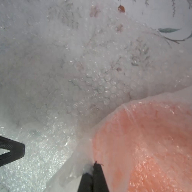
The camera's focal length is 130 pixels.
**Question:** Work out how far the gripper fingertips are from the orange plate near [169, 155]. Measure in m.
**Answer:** roughly 0.126 metres

